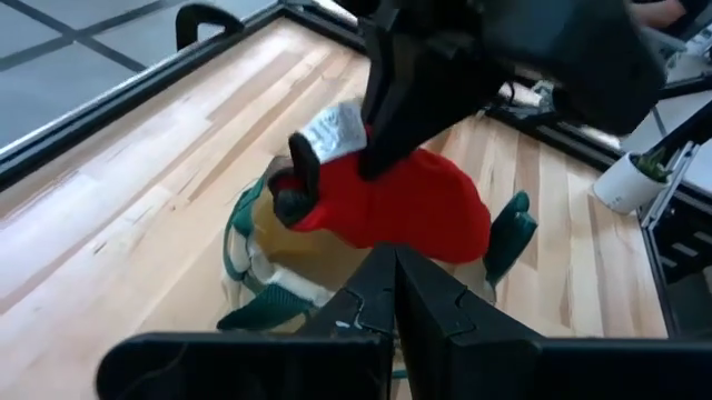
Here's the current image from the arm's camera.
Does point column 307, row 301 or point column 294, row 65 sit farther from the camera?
Point column 294, row 65.
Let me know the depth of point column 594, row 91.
~110 mm.
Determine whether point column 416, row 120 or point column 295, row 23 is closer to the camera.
Point column 416, row 120.
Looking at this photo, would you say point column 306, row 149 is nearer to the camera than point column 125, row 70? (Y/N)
Y.
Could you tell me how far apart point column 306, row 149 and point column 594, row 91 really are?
~116 mm.
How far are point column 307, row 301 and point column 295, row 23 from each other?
~657 mm.
